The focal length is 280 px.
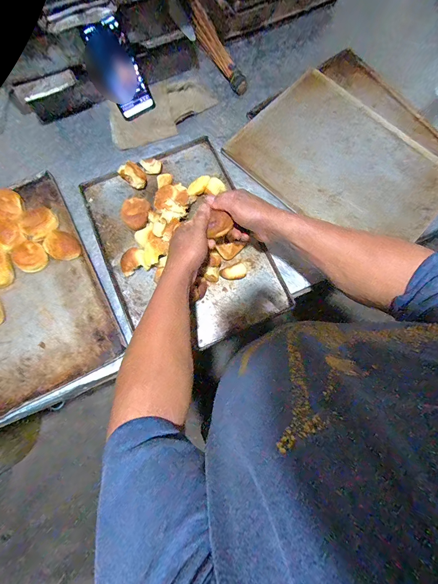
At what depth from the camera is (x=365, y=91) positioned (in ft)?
2.239

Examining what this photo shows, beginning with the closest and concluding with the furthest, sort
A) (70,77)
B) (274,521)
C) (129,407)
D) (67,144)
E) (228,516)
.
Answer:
(274,521) → (228,516) → (129,407) → (70,77) → (67,144)

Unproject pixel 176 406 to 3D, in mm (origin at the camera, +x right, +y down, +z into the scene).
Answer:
(-48, 129, 309)

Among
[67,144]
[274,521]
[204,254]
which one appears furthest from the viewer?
[67,144]

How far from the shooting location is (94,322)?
54.6cm

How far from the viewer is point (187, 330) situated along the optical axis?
36.9cm

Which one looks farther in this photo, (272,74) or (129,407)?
(272,74)

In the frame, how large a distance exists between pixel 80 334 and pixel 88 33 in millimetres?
559

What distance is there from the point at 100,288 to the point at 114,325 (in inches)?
3.23

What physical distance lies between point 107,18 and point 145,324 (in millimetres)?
558

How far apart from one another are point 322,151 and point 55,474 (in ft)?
5.389

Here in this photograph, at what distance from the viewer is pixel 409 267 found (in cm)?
35.8

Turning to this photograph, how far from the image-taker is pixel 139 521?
0.201 m

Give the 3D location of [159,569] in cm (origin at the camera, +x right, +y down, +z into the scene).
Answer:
(-3.6, 16.7, 16.6)

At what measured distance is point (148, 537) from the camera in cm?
18.7

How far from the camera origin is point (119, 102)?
2.000 feet

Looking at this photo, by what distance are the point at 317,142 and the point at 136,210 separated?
1.483 ft

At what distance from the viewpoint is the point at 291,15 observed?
69.8 cm

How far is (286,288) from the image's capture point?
567 millimetres

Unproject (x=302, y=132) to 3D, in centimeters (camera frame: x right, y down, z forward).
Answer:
(19.8, -37.7, 65.3)

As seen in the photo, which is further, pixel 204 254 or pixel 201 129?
pixel 201 129

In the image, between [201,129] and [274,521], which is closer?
[274,521]

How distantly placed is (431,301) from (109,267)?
0.542 metres
